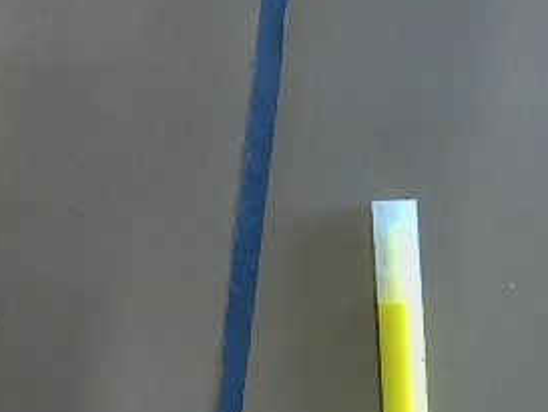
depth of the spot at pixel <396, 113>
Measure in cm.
34.6
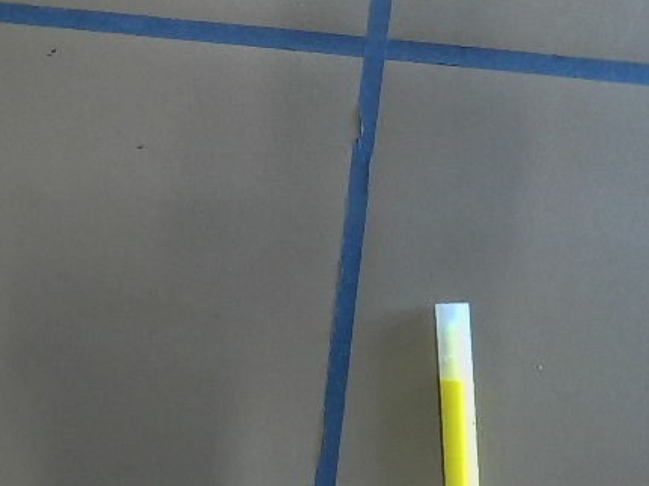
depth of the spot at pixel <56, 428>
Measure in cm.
33.2
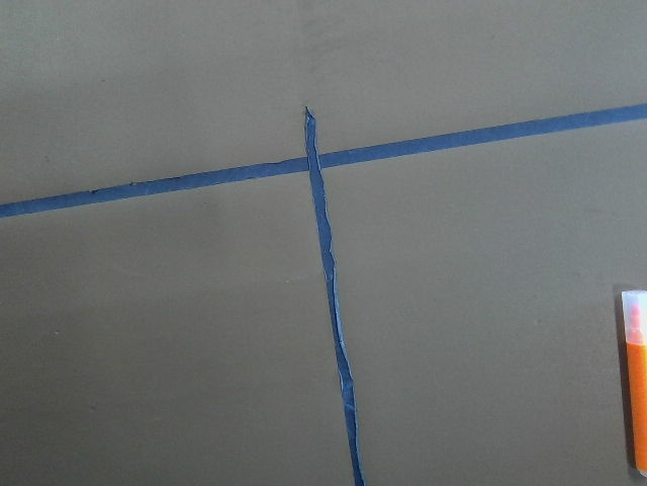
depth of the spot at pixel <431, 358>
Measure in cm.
34.3
